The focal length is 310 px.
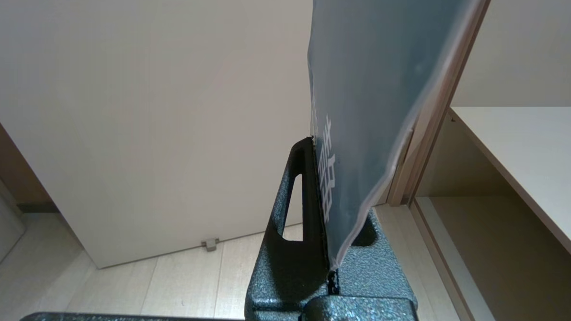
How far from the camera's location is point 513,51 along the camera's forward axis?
2.207 ft

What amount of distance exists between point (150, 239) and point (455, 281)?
2.767 ft

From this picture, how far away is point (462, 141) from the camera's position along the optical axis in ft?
2.765

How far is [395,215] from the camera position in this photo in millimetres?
1011

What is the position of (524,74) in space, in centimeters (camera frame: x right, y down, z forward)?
(55.3, -20.0, 70.7)

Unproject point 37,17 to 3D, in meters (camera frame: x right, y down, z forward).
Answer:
(-0.400, -0.230, 0.494)

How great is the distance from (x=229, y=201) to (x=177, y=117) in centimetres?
29.0

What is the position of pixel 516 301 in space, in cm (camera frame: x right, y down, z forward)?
(58.6, 35.8, 76.4)

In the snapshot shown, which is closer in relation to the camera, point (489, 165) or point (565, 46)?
point (565, 46)

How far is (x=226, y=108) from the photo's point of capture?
2.225ft

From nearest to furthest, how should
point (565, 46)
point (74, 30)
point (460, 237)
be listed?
1. point (74, 30)
2. point (565, 46)
3. point (460, 237)

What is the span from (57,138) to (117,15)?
28.8 centimetres

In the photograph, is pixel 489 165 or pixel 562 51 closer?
pixel 562 51

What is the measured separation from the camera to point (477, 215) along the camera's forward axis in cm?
94.2

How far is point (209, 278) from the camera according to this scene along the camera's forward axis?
0.854m

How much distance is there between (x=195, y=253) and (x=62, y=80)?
572 mm

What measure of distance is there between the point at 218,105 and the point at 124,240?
482 mm

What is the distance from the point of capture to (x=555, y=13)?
2.052 feet

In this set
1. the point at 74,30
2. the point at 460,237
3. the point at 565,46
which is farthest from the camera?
the point at 460,237

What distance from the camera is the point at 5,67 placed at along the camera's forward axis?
0.525m

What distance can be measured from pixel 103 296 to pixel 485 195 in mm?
1186

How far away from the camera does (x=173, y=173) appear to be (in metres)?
0.748

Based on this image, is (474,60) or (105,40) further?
(474,60)
